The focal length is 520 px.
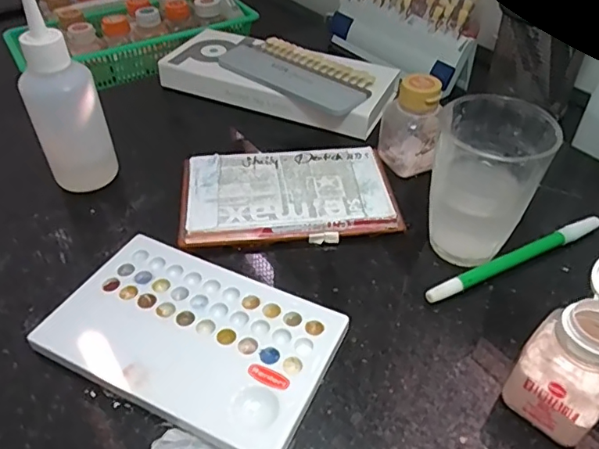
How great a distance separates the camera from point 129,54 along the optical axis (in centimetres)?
61.0

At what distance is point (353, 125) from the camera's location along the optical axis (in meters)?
0.434

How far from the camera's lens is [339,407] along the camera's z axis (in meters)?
0.265

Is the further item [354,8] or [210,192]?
[354,8]

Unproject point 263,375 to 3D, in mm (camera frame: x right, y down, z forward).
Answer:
(-19, 78, 267)

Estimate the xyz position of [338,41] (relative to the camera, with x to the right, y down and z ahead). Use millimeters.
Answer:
(43, -204, 576)

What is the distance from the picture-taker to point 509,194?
0.300 meters

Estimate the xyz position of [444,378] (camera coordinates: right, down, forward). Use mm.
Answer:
(78, 83, 278)

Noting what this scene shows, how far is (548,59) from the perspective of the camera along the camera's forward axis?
463 millimetres

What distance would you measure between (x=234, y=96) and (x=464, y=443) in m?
0.343

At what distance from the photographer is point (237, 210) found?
0.355 meters

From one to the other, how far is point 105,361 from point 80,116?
16.8 centimetres

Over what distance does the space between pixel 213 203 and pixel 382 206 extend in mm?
118

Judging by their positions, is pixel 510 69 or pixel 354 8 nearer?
pixel 510 69

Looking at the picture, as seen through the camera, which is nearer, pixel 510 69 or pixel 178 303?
pixel 178 303

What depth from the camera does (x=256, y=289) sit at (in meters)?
0.307

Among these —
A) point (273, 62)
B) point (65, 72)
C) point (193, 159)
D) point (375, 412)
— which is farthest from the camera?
point (273, 62)

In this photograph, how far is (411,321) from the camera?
306mm

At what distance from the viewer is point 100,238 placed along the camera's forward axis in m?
0.356

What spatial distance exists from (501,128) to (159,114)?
305mm

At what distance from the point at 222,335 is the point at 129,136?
0.228 m

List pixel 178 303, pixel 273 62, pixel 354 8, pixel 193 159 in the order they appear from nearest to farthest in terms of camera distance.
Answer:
pixel 178 303 → pixel 193 159 → pixel 273 62 → pixel 354 8

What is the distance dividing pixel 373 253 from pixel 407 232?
3.1 cm
